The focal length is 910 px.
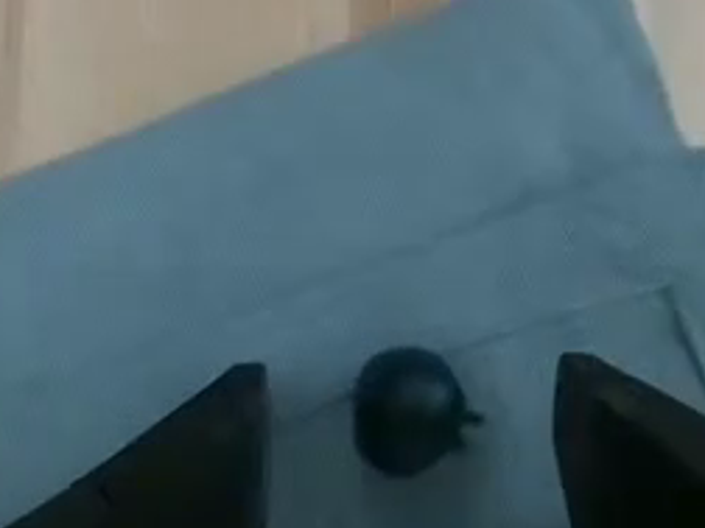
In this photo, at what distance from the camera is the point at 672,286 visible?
0.124 metres

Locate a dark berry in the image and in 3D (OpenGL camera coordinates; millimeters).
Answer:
(407, 409), at (7, -18, -112)

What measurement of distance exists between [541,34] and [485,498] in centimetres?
6.3

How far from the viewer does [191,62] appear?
120 mm

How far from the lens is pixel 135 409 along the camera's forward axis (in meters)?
0.112

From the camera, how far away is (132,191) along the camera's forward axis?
116 millimetres

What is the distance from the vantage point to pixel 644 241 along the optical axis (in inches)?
4.88

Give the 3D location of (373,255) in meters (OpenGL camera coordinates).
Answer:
(0.003, 0.001, -0.118)

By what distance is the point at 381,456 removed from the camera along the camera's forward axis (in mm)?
112

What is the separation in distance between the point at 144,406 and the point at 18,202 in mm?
31

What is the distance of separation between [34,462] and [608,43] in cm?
9.5

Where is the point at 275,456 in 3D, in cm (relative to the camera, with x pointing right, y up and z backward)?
(-1.0, -2.4, -11.2)

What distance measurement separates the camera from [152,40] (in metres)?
0.120

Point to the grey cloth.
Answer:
[124, 319]

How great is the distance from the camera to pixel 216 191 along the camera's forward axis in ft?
0.385

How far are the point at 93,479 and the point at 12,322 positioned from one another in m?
0.044
